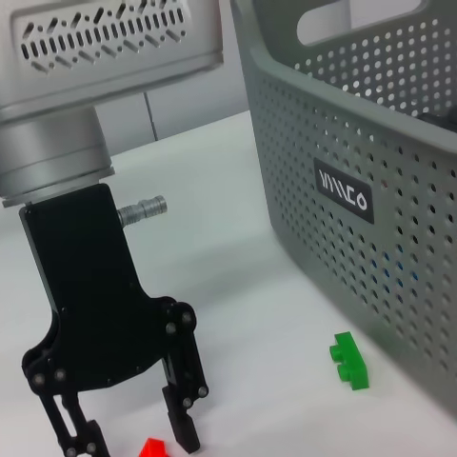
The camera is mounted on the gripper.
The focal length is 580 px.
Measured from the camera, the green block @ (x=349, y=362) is 13 inches away.
